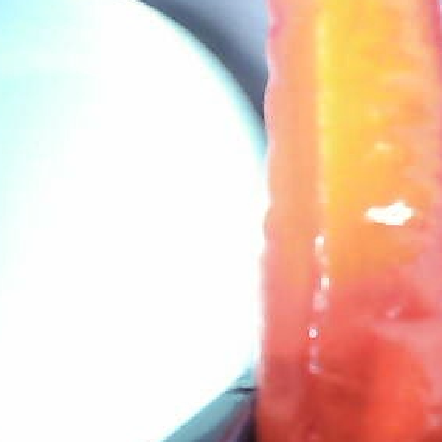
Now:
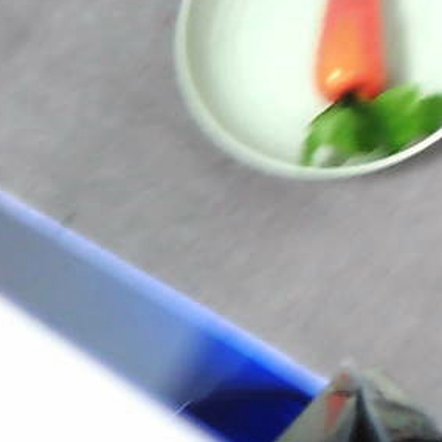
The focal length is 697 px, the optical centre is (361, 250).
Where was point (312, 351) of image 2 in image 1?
out of view
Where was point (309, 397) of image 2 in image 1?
on the gripper
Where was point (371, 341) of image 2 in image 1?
out of view
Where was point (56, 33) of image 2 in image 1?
out of view
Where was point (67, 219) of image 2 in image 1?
out of view
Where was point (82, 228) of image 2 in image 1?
out of view
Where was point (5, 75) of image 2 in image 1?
out of view
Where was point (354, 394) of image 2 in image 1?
on the gripper
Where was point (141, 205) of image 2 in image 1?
out of view
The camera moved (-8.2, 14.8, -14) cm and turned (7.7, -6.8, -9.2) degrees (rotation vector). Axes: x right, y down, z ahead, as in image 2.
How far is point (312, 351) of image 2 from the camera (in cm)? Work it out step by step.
In image 1: out of view, so can't triangulate
Depth ≈ 36.7 cm
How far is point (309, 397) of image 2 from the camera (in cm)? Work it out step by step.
In image 1: it moves with the camera, so can't triangulate
Depth ≈ 35.8 cm
